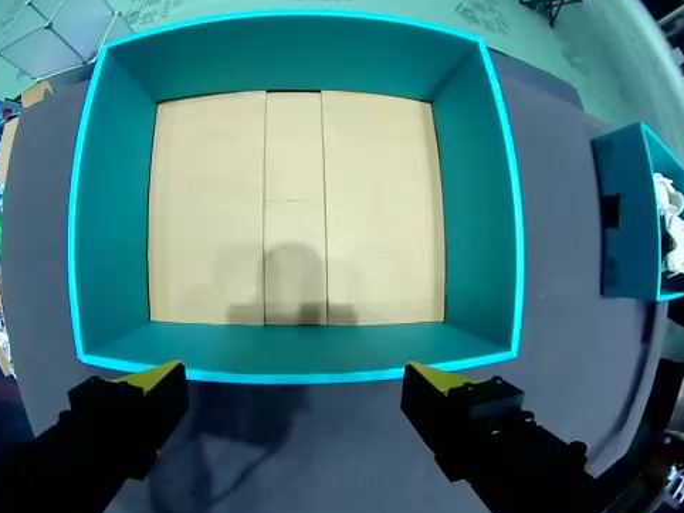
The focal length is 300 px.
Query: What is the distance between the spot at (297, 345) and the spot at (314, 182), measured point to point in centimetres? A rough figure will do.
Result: 17
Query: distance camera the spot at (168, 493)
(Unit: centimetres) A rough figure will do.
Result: 30
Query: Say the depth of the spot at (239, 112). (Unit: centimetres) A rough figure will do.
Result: 31
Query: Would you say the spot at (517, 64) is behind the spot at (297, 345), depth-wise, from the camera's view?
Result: yes
